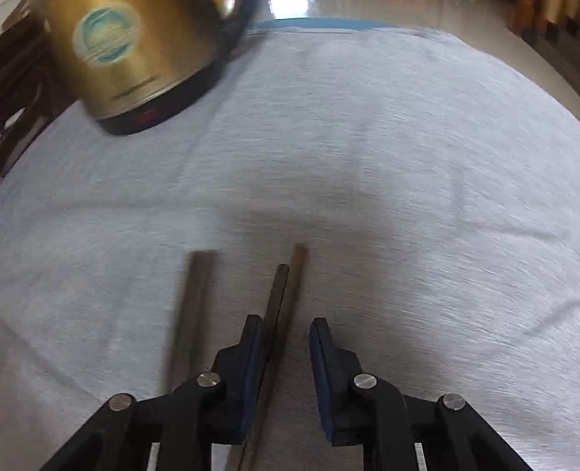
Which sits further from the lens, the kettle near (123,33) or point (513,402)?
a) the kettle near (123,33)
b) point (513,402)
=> a)
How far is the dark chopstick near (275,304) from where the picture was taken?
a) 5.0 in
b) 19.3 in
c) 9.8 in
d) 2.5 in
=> a)
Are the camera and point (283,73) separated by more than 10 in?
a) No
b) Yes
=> a)
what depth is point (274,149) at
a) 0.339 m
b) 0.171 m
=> b)
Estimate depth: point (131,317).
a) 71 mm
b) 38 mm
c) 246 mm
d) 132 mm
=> d)
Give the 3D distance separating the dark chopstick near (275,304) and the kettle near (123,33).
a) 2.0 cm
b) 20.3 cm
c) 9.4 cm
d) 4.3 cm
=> b)
